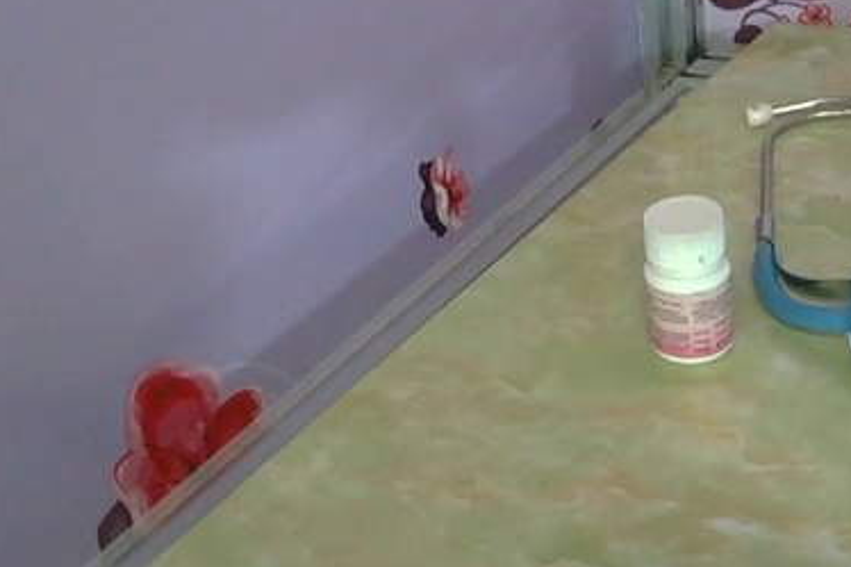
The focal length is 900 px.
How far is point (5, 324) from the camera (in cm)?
29.1
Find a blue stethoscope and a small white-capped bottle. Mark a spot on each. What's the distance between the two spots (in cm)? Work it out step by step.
Blue stethoscope: pixel (849, 303), depth ≈ 30.8 cm
Small white-capped bottle: pixel (688, 269), depth ≈ 28.1 cm
Difference across the image ≈ 6.1 cm
Depth difference = 30.8 - 28.1 = 2.7 cm
Straight-line distance = √(difference across the image² + depth difference²) = √(6.1² + 2.7²) = 6.7 cm
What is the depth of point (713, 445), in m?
0.271
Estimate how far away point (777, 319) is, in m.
0.315
